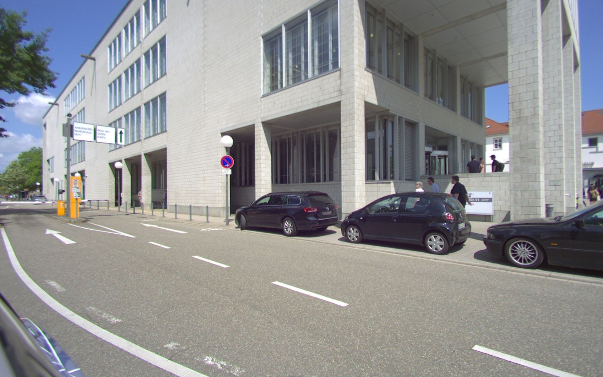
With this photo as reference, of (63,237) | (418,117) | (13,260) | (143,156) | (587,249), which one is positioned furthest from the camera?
(143,156)

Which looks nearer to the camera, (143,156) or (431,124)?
(431,124)

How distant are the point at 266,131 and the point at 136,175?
90.7 ft

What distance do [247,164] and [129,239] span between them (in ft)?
38.2

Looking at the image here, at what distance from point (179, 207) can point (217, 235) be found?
11.5m

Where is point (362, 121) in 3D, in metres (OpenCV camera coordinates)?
(2.45, -2.42, 11.75)

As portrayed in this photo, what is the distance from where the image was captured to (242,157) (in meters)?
25.9

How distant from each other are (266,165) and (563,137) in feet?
219

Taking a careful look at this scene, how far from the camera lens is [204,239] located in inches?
408

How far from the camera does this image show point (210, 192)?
61.5 feet

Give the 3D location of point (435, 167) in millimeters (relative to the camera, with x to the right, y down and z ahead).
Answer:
(8103, -1152, 18341)

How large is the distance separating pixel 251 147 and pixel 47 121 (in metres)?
70.6

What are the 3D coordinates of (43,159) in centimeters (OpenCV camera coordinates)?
(-6475, -694, 7995)

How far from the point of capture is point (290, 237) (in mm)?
10524

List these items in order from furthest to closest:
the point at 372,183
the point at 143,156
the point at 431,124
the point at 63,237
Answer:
the point at 143,156 → the point at 431,124 → the point at 372,183 → the point at 63,237

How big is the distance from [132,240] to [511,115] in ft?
38.4

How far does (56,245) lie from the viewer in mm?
9168

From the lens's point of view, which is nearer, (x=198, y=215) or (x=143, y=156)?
(x=198, y=215)

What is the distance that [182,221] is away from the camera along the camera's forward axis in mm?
17499

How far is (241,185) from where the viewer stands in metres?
21.6

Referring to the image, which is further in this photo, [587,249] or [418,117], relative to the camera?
[418,117]

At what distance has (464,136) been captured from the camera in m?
20.0

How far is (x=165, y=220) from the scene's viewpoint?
18349mm
